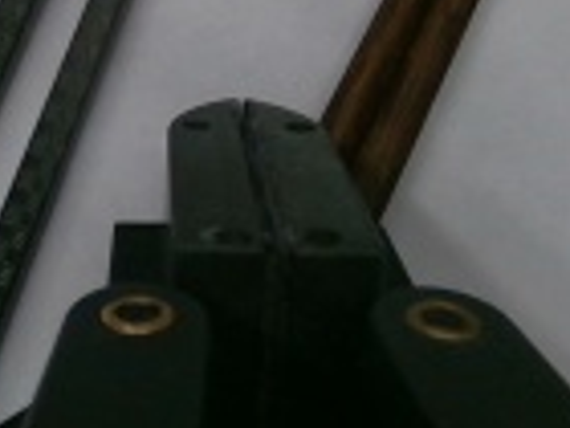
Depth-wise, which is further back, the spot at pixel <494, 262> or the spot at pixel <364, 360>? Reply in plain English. Farther: the spot at pixel <494, 262>
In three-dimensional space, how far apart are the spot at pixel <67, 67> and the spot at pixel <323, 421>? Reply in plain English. My estimate is 2.5in.
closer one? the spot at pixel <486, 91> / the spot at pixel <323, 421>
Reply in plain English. The spot at pixel <323, 421> is nearer.
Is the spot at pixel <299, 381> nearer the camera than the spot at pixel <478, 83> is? yes
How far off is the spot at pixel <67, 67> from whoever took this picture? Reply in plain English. 4.6in from the camera.
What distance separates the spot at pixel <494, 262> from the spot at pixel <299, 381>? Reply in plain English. It comes to 2.1in.
